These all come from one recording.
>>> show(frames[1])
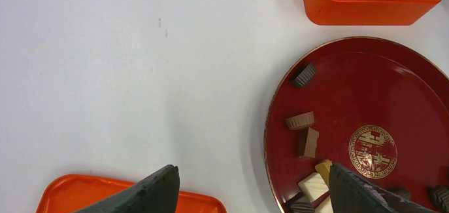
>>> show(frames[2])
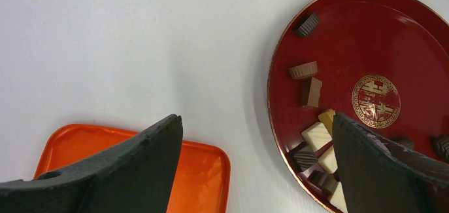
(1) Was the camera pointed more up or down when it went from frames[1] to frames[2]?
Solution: down
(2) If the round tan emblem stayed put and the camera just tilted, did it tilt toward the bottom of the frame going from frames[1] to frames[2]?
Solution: yes
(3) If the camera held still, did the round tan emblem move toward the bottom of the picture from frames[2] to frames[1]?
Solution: yes
